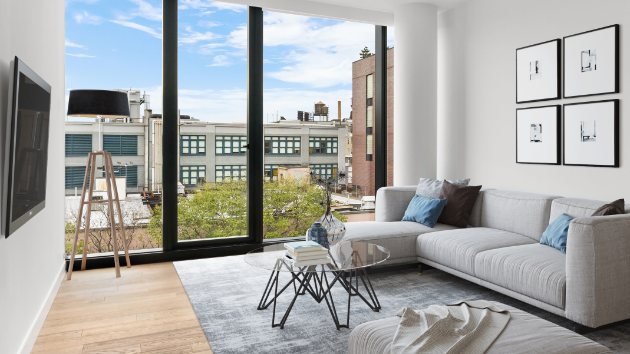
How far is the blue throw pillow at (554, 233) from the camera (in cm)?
363.5
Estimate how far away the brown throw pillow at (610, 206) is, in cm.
330.9
